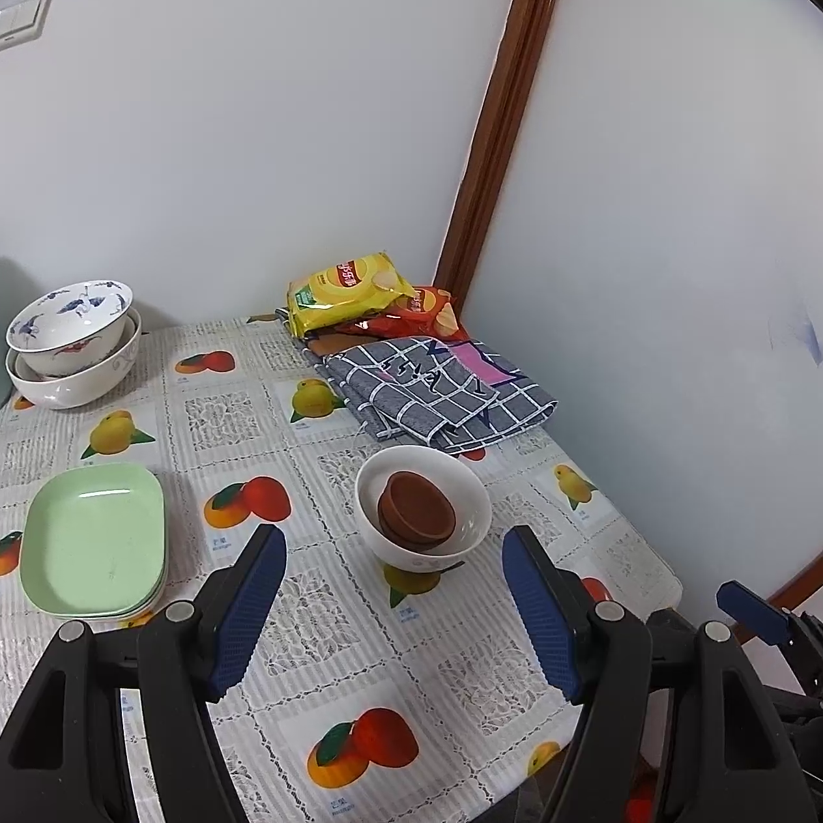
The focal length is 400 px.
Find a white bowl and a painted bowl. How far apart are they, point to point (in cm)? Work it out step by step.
White bowl: at (470, 498), depth: about 36.4 cm
Painted bowl: at (69, 318), depth: about 40.0 cm
Difference across the image: about 55.9 cm
Depth difference = 40.0 - 36.4 = 3.6 cm
Distance = sqrt(difference across the image^2 + depth difference^2) = sqrt(55.9^2 + 3.6^2) = 56.0 cm
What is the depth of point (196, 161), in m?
0.409
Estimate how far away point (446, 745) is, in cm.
22.9
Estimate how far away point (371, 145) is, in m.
0.528
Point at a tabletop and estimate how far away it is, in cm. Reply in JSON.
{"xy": [336, 635], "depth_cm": 28.3}
